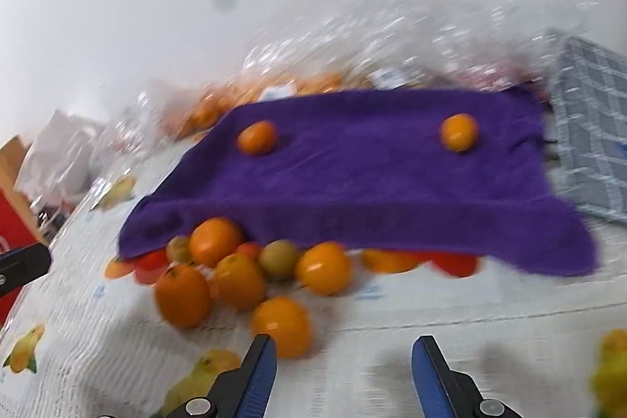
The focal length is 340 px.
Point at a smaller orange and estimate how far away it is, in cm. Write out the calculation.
Pixel: (259, 139)
Edges: (238, 148), (277, 131)
Span in the image = sqrt((277 - 238)^2 + (148 - 131)^2) = 43 px
True span: about 4.5 cm
Distance from the camera = focal length * true span / span in the image = 340 * 4.5 / 43 = 35.6 cm
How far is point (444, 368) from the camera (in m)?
0.093
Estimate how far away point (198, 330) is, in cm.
20.9
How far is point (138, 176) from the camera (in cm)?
39.5
